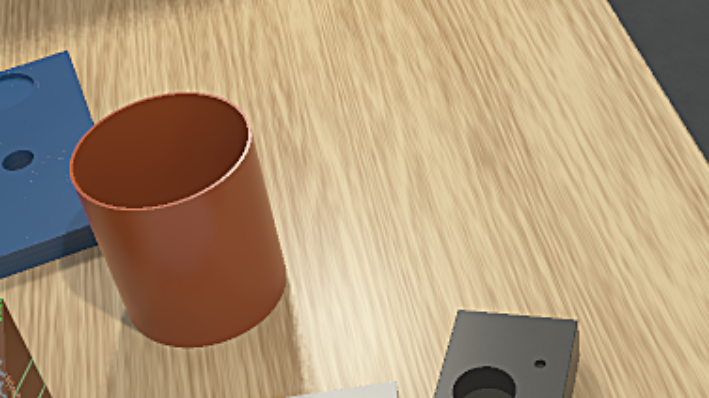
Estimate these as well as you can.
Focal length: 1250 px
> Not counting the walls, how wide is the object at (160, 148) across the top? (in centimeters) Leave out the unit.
8.2
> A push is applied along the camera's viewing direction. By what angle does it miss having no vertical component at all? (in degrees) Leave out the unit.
40
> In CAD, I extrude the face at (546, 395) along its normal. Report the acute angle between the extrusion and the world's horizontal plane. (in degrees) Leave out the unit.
90
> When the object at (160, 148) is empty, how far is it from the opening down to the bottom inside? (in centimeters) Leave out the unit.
8.8
